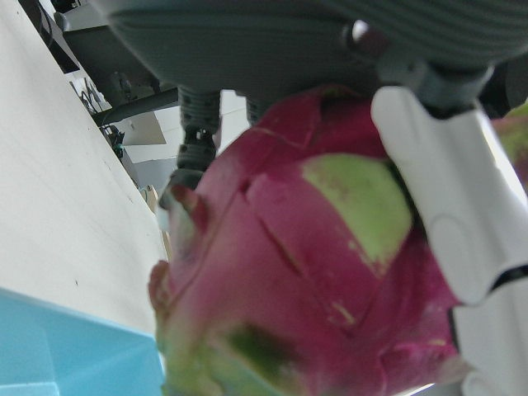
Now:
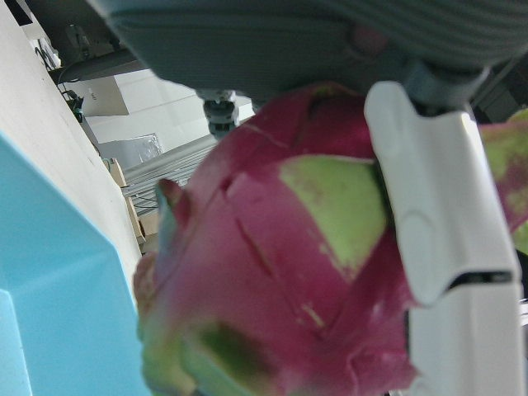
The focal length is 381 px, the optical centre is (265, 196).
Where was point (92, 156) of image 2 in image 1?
[131, 192]
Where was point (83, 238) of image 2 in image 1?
[125, 340]
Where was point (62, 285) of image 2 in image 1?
[104, 376]
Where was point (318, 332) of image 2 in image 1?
moved
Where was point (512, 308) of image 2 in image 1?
out of view
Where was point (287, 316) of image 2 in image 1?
moved
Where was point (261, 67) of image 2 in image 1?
on the gripper
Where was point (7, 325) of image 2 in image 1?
out of view
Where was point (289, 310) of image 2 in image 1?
moved
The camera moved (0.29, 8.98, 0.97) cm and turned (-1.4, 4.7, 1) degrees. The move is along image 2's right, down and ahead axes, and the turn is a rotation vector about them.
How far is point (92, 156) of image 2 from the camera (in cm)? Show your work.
Match in image 1: (131, 192)
Lens distortion: small
Without the rotation = (131, 192) rotated by (1.4, -4.7, -1) degrees = (95, 185)
Shift in y = 185 - 156 = 29 px
Pixels from centre = 185 - 196 = -11 px
Depth = (focal length * move down - pixels from centre * move ahead) / shift = (381 * 8.98 - (-11) * 0.97) / 29 = (3421.38 - (-10.67)) / 29 = 3432.05 / 29 = 118.3 cm
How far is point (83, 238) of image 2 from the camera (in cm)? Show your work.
Match in image 1: (125, 340)
Lens distortion: small
Without the rotation = (125, 340) rotated by (1.4, -4.7, -1) degrees = (92, 337)
Shift in y = 337 - 238 = 99 px
Pixels from centre = 337 - 196 = 141 px
Depth = (focal length * move down - pixels from centre * move ahead) / shift = (381 * 8.98 - 141 * 0.97) / 99 = (3421.38 - 136.77) / 99 = 3284.61 / 99 = 33.2 cm
